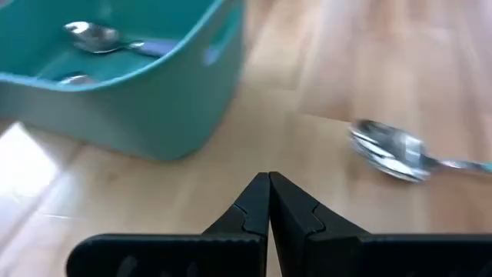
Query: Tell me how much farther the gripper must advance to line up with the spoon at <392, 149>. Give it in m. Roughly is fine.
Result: 0.04
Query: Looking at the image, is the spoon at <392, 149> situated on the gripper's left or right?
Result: right
